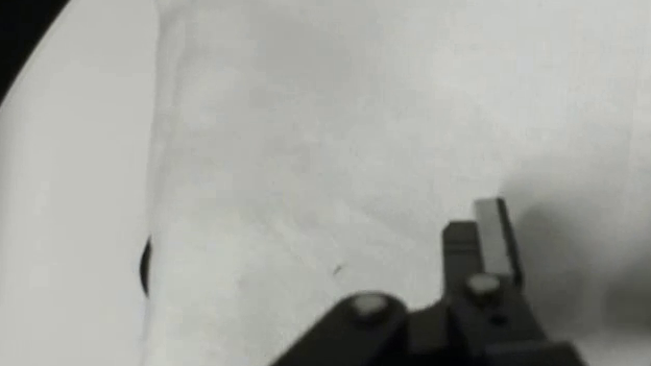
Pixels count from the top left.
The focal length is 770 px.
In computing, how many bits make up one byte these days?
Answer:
Eight bits
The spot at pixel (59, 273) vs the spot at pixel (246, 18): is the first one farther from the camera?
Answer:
yes
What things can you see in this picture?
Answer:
A pale cloth on a smooth white surface, a small dark rounded shape at the cloth's left edge, a tiny dark speck, and part of a dark gripper.
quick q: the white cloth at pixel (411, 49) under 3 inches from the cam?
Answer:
no
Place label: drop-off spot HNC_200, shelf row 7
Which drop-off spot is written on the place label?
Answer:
HNC_200
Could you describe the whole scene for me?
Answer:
A pale, slightly wrinkled cloth covers most of the view, lying over a smooth white surface whose curved edge shows at the left, with black beyond it. A dark mechanical gripper reaches in from the bottom right, and soft shadows fall on the cloth beside it. The picture is blurry and nearly colourless.
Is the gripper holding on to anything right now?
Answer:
Nothing that can be seen
